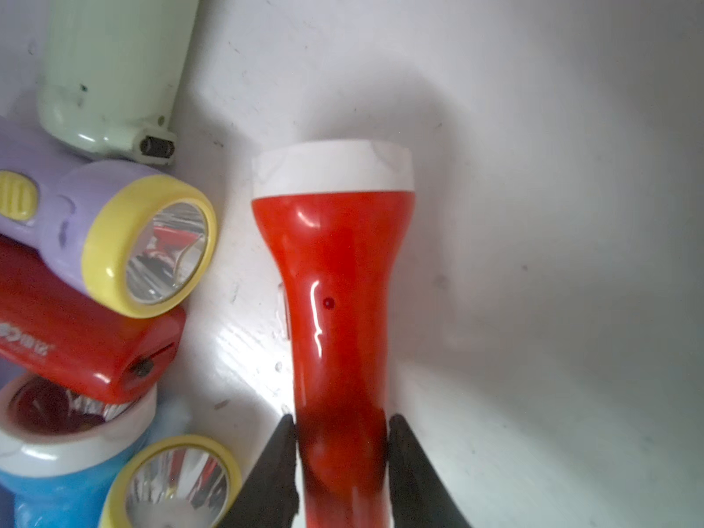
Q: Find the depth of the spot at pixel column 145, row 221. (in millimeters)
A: 80
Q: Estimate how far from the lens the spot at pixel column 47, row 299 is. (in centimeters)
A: 9.5
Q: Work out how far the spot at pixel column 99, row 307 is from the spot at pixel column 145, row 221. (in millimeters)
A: 41
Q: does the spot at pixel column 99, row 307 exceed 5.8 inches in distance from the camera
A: Nope.
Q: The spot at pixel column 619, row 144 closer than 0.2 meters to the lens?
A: Yep.
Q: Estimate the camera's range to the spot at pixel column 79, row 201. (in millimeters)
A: 78
